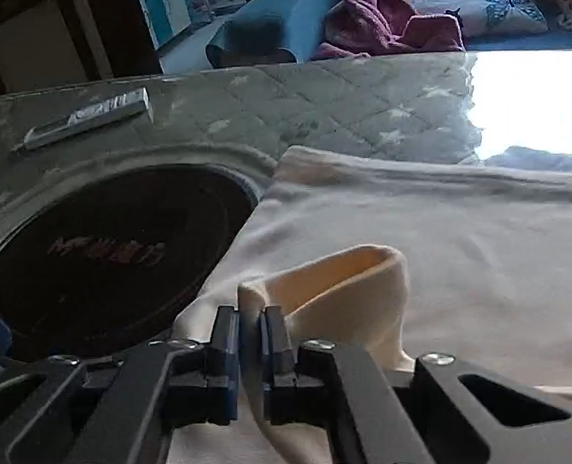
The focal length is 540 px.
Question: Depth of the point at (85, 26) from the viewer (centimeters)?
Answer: 239.8 centimetres

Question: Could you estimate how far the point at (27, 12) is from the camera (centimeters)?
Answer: 230.5 centimetres

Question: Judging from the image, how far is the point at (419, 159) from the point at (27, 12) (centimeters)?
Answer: 255.7 centimetres

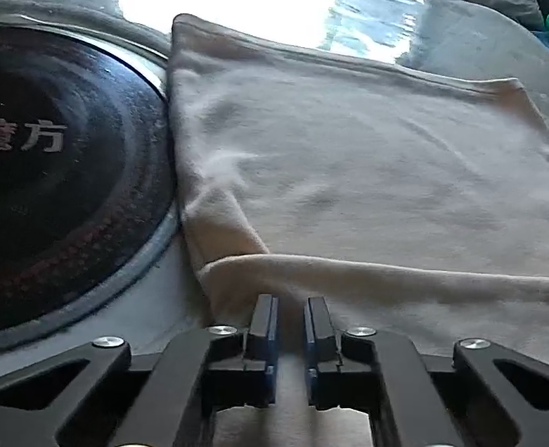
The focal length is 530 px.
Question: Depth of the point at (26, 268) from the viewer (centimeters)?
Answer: 17.6 centimetres

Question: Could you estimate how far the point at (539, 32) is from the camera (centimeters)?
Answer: 188.2 centimetres

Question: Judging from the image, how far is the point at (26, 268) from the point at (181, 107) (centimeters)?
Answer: 11.7 centimetres

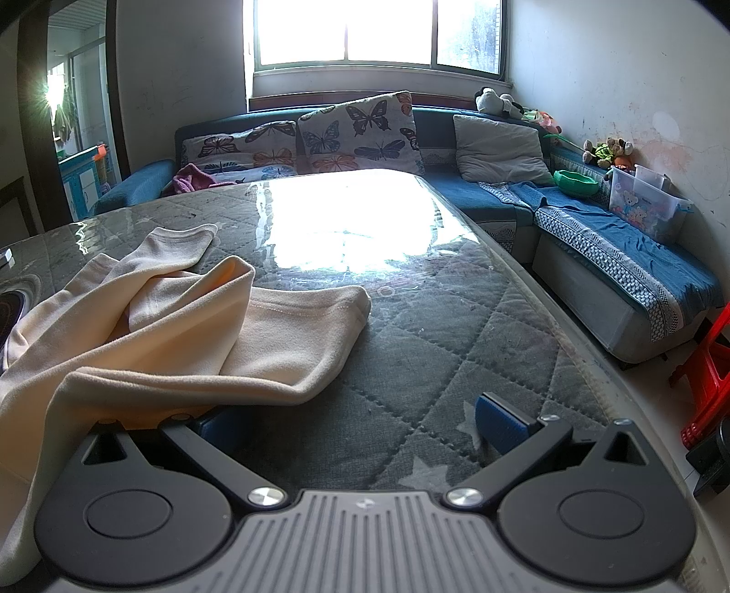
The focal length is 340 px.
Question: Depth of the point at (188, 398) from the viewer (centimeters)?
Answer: 9.8 centimetres

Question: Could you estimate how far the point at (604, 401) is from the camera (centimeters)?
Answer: 15.5 centimetres

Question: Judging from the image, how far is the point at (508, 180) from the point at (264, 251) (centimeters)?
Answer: 177.7 centimetres

